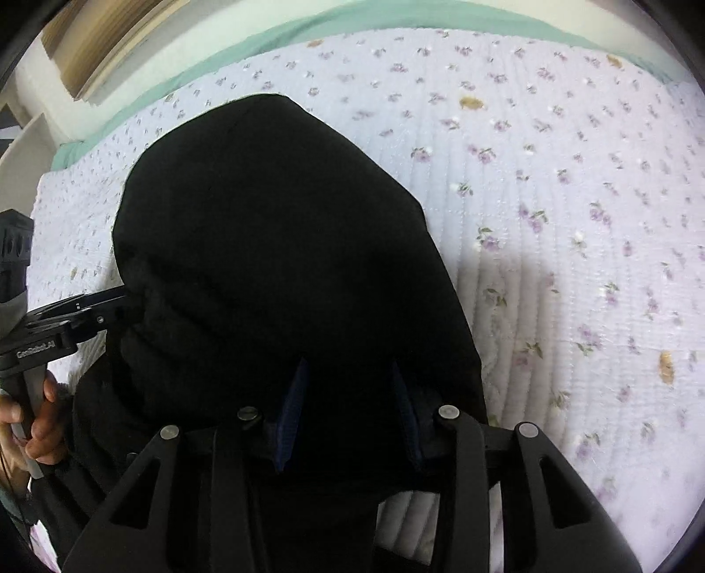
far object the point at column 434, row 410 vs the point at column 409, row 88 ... The point at column 409, row 88
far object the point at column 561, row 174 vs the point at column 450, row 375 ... The point at column 561, row 174
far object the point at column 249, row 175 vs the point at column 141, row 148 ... The point at column 141, row 148
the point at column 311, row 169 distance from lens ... 0.105 metres
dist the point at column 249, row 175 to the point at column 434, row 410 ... 0.117 metres
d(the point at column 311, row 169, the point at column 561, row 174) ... 0.166 metres
